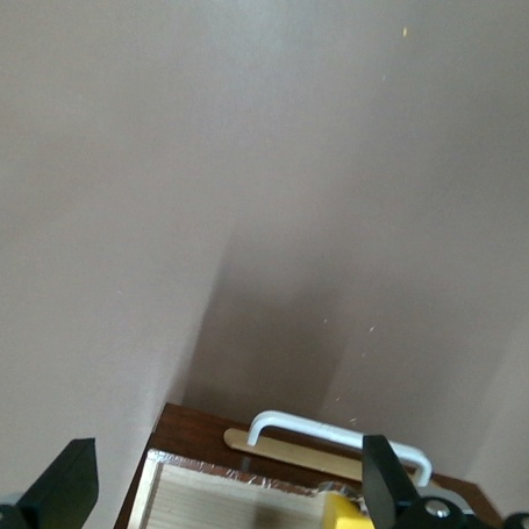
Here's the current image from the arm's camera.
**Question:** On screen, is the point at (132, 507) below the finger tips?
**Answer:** yes

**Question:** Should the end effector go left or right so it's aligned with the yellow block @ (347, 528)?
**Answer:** right

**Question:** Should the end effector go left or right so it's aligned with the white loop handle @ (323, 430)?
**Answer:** right

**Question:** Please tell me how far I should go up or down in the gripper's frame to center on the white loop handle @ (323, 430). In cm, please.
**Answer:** down by 9.6cm

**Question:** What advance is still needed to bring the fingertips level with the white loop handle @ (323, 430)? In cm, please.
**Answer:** 21.6cm

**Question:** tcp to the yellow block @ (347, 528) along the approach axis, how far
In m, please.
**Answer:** 0.202m

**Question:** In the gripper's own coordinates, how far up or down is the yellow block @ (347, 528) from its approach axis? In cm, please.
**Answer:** down by 17.9cm

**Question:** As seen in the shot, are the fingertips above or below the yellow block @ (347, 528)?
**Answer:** above

